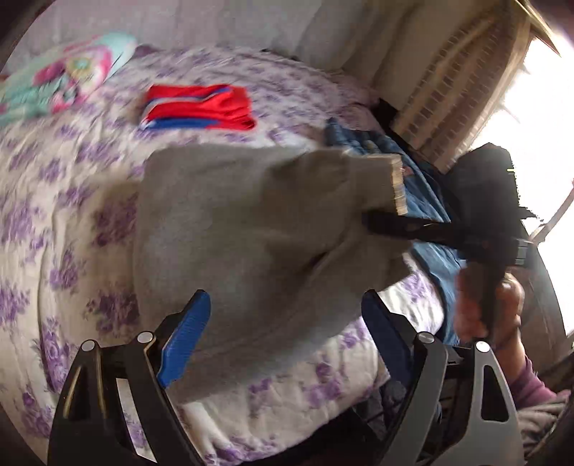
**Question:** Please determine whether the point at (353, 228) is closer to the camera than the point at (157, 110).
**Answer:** Yes

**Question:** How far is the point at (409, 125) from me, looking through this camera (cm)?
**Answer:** 65.9cm

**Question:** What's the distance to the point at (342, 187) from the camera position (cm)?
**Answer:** 16.7cm

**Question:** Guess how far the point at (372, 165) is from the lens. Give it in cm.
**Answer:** 15.7cm

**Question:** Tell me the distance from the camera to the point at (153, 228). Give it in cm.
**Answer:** 14.9cm

